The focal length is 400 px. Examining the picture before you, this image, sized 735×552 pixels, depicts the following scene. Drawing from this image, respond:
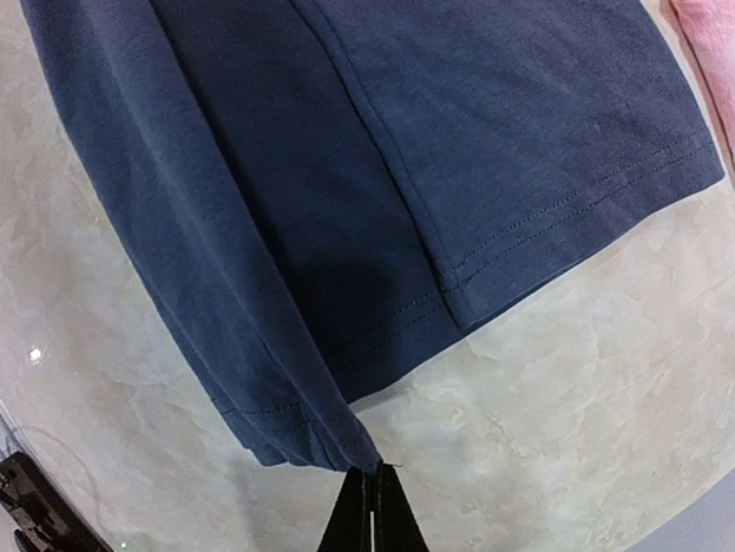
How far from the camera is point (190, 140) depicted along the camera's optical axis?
13.1 centimetres

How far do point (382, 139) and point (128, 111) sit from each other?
4.15 inches

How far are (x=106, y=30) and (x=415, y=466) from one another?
238 millimetres

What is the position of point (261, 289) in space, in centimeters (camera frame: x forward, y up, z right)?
(13.7, -0.5, -3.7)

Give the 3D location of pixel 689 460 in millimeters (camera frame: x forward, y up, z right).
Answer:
(172, -112, 196)

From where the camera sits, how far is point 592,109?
0.452 ft

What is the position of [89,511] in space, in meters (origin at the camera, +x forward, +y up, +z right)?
(0.179, -0.147, -0.173)

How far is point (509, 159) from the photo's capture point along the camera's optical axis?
14.2 centimetres

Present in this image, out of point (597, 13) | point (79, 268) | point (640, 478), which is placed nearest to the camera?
point (597, 13)

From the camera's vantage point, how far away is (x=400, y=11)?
129mm

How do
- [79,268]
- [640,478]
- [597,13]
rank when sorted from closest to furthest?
1. [597,13]
2. [79,268]
3. [640,478]

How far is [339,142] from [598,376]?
0.152 m

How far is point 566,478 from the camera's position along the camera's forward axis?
6.72 inches

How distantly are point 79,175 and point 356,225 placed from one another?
12.8 cm

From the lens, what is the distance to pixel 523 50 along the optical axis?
5.25 inches

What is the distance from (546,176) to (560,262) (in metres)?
0.035

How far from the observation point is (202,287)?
0.145 metres

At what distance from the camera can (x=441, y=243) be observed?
14.6 centimetres

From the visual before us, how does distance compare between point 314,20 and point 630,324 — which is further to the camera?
point 630,324

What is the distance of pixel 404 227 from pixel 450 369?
2.41 inches

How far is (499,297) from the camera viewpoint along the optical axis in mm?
152

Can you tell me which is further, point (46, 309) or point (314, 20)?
point (46, 309)

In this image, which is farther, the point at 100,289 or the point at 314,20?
the point at 100,289
